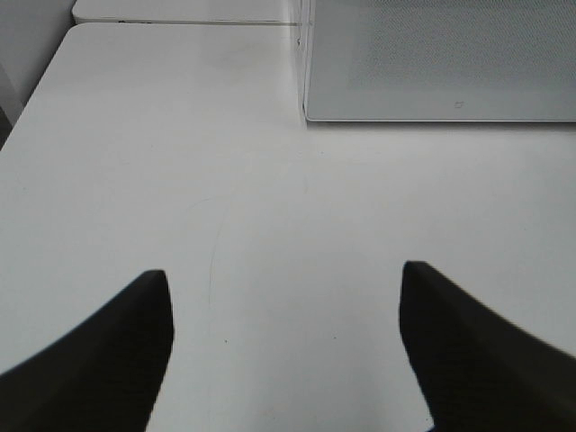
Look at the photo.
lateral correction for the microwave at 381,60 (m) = 0.103 to the right
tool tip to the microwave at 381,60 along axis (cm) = 37.6
